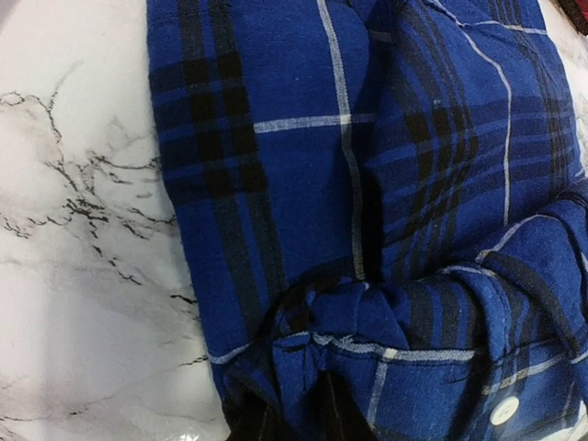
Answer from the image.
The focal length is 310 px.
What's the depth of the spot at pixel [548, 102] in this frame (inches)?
5.0 inches
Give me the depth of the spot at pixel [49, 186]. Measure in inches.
2.8 inches
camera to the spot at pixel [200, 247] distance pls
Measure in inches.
3.4 inches
